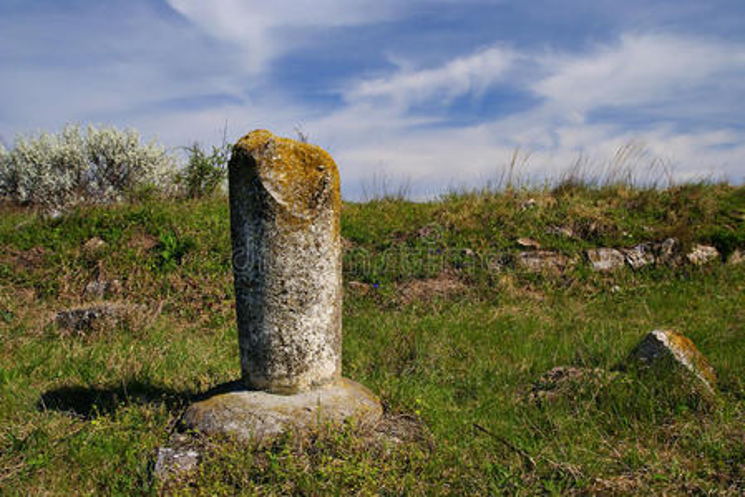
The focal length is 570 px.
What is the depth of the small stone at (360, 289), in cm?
818.0
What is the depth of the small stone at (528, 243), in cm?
906.2
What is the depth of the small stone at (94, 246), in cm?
862.1
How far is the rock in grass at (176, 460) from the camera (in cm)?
340.4
